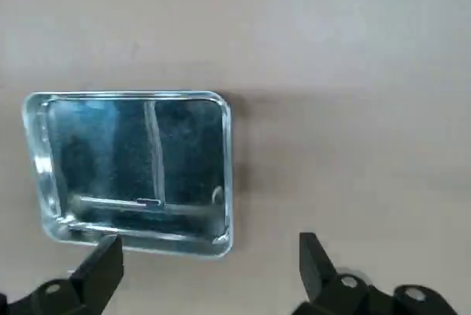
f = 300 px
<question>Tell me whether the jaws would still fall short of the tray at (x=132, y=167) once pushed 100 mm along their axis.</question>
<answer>yes</answer>
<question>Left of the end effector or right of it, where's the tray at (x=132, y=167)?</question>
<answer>left</answer>
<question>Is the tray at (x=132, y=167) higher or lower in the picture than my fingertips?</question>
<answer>higher</answer>
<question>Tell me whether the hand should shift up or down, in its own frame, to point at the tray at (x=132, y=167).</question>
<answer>down</answer>
